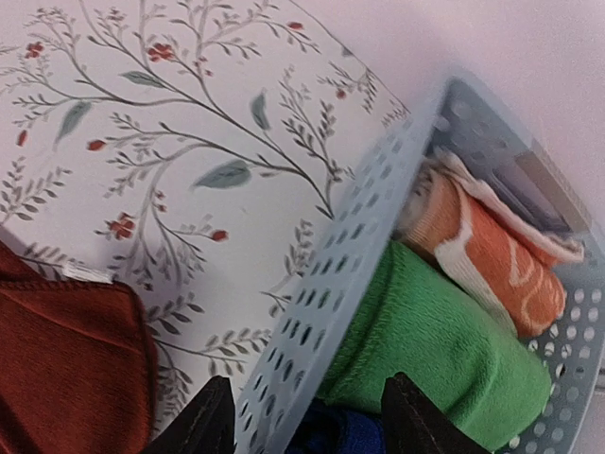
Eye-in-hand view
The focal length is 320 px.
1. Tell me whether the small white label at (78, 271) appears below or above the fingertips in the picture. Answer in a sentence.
The small white label at (78, 271) appears above the fingertips in the picture.
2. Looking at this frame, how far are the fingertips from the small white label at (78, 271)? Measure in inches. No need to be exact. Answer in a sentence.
Measured from the fingertips, the small white label at (78, 271) is 5 inches away.
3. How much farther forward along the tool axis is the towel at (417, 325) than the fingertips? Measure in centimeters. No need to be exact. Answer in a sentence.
Measured along the approach axis, the fingertips are short of the towel at (417, 325) by 4 centimeters.
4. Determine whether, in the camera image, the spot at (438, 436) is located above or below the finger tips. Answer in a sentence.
In the camera image, the spot at (438, 436) is below the finger tips.
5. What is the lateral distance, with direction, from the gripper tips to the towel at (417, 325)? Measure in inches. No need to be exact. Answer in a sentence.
The off-center distance of the towel at (417, 325) from the gripper centerline is 2 inches right.
